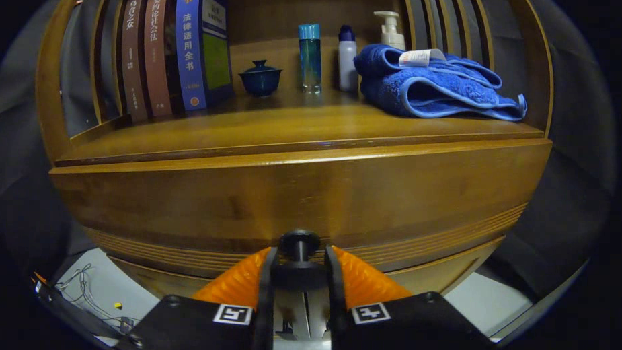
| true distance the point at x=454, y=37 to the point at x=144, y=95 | 48.5 cm |
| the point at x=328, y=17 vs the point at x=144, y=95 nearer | the point at x=144, y=95 |
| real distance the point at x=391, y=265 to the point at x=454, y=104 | 16.9 cm |
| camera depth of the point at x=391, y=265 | 16.0 cm |
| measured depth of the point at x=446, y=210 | 13.9 cm |
